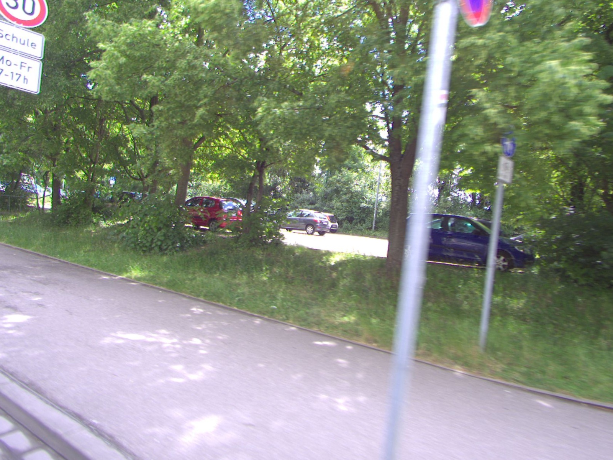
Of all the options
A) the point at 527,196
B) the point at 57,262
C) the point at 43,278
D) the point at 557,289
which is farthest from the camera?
the point at 57,262

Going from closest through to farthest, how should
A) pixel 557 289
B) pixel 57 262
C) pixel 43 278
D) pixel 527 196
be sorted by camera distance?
pixel 527 196 → pixel 43 278 → pixel 557 289 → pixel 57 262

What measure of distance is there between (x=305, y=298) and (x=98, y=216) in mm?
12990

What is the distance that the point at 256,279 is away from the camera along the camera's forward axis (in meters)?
9.06

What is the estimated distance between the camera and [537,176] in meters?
6.14

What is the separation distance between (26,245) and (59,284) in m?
5.36

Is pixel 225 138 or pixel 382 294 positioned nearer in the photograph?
pixel 382 294

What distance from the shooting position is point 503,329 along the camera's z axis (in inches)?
243

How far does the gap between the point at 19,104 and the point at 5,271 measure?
17.2 feet

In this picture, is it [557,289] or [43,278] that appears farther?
[557,289]

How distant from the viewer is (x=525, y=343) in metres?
5.35

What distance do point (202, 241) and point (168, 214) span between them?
1.64 m

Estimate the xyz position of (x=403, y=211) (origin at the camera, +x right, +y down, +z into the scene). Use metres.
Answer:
(2.24, -0.42, 8.75)

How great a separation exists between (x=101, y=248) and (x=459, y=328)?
33.5 feet

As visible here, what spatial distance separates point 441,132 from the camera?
5.90 ft

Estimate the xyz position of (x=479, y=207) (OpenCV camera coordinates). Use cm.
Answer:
(1287, -158, 2803)

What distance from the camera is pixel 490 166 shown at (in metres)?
5.49

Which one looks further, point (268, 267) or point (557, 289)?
point (268, 267)

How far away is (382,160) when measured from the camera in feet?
28.4

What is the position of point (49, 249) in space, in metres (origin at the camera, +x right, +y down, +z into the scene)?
(-6.94, 0.51, 10.27)

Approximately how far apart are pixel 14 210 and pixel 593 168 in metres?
25.3

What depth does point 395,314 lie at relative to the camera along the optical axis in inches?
262

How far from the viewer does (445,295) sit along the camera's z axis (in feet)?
25.4
